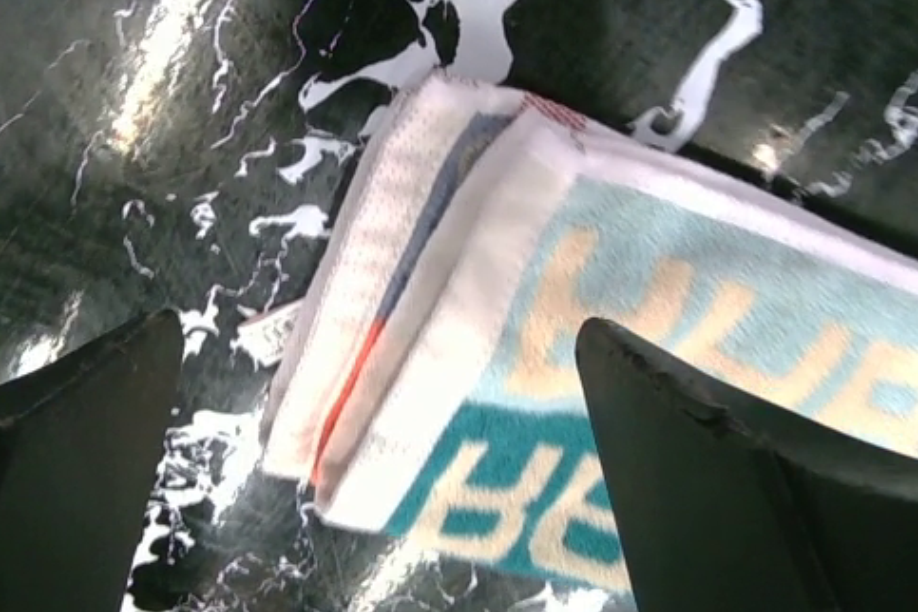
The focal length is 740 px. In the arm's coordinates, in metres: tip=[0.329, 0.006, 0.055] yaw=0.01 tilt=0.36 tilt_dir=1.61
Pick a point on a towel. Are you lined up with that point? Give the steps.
Towel: pixel (459, 449)
Where the gripper would land: (382, 267)
Error right in the picture ≈ 0.020 m
Error up in the picture ≈ -0.044 m
Picture right, in the arm's axes = (cos(yaw), sin(yaw)) = (cos(0.01), sin(0.01)) = (1.000, 0.010)
Picture up, in the arm's axes = (-sin(yaw), cos(yaw)) = (-0.010, 1.000)
Move = error right * picture right + error up * picture up = 0.020 * (1.000, 0.010) + (-0.044) * (-0.010, 1.000) = (0.020, -0.044) m
New position = tip + move = (0.329, 0.006) + (0.020, -0.044) = (0.349, -0.038) m
Length of the move = sqrt(0.020^2 + (-0.044)^2) = 0.048 m
Lined up (within 0.02 m)? 0.048 >= 0.02, so no
